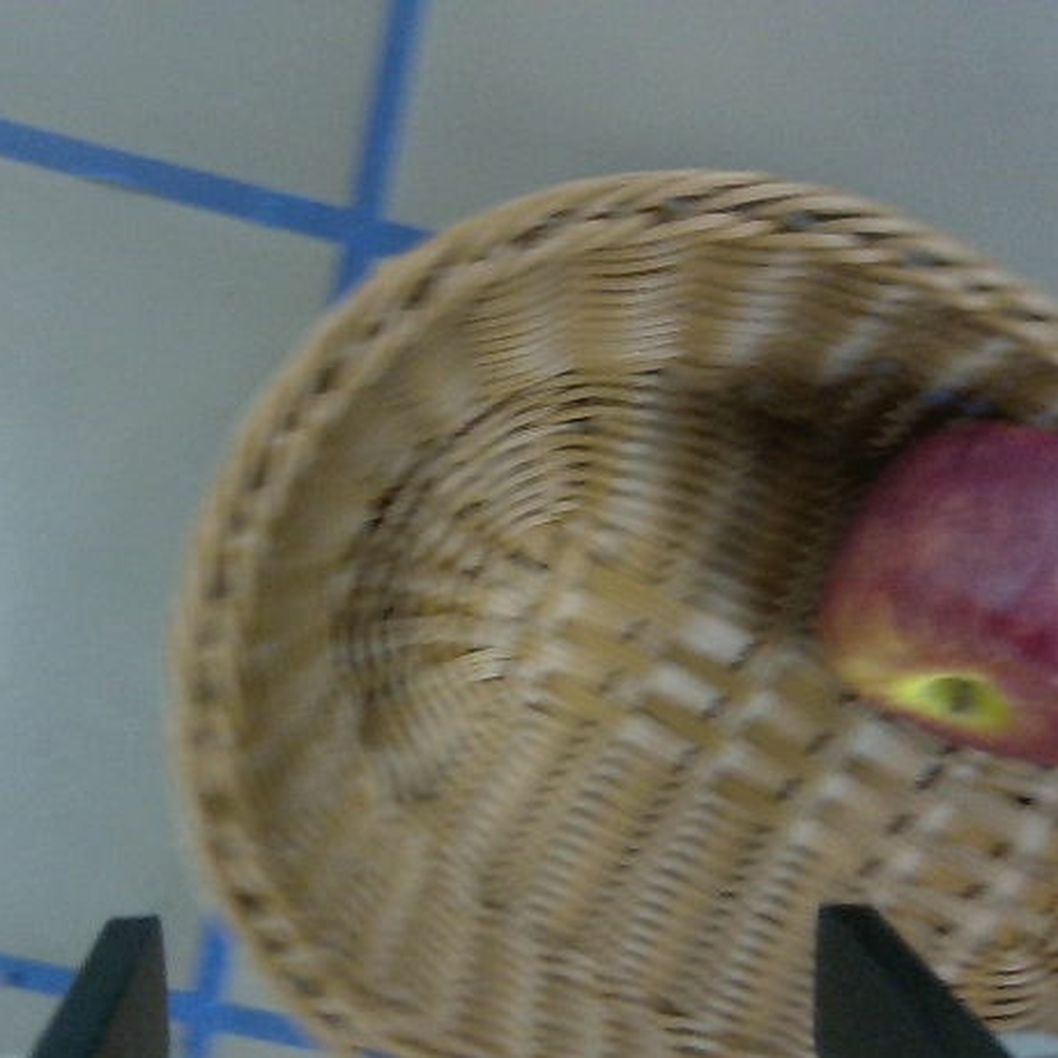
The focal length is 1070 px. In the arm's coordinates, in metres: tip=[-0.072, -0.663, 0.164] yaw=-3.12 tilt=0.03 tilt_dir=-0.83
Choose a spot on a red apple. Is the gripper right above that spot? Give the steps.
Red apple: at (980, 592)
Where the gripper would land: (458, 710)
Offset right in the picture ~ 0.120 m
Offset up in the picture ~ 0.037 m
Picture right, in the arm's axes = (cos(yaw), sin(yaw)) = (cos(-3.12), sin(-3.12)) = (-1.000, -0.022)
Picture up, in the arm's axes = (-sin(yaw), cos(yaw)) = (0.022, -1.000)
Move = offset right * picture right + offset up * picture up = 0.120 * (-1.000, -0.022) + 0.037 * (0.022, -1.000) = (-0.119, -0.040) m
Target = tip + move = (-0.072, -0.663) + (-0.119, -0.040) = (-0.191, -0.703) m
Length of the move = sqrt((-0.119)**2 + (-0.040)**2) = 0.126 m
Lined up (within 0.02 m)? 0.126 >= 0.02, so no
